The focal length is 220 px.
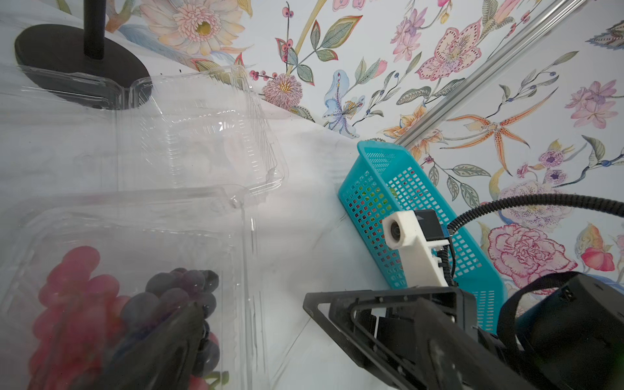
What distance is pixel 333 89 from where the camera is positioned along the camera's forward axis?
1.678 feet

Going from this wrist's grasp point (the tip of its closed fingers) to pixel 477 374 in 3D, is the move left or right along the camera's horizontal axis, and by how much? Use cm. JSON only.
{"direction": "right", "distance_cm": 4.8}

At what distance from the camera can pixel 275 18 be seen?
364 millimetres

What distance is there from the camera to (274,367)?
21.0cm

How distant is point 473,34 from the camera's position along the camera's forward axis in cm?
51.2

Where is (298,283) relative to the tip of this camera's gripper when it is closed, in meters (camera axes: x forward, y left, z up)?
(0.181, 0.014, -0.060)

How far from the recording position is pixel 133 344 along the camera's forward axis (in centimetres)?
10.0

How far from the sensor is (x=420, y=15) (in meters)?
0.43

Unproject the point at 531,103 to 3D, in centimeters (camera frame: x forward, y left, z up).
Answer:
(53.6, -54.6, 19.8)

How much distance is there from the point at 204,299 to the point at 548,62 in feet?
2.71

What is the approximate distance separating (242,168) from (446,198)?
608 mm

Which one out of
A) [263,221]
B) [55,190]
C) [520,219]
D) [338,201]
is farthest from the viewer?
[520,219]

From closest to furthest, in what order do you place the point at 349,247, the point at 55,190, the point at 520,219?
the point at 55,190 < the point at 349,247 < the point at 520,219

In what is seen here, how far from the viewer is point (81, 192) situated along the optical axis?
19.1 centimetres

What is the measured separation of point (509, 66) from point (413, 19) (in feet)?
1.14

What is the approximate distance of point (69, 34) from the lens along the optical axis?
245 millimetres

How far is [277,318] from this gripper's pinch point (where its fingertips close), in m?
0.17

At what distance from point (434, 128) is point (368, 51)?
1.225 feet

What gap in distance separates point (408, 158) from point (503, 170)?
0.849ft

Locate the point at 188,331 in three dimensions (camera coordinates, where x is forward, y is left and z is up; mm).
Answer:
(85, 47, -52)

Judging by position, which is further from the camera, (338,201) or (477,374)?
(338,201)

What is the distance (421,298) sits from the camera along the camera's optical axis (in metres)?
0.10

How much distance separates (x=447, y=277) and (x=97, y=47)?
16.19 inches

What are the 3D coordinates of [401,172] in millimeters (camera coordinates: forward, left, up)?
(544, -228, 40)

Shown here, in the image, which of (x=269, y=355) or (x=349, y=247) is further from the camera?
(x=349, y=247)

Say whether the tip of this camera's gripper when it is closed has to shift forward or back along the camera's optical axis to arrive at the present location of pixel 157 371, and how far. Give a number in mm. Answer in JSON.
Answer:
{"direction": "back", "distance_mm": 25}

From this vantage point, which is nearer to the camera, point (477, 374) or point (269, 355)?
point (477, 374)
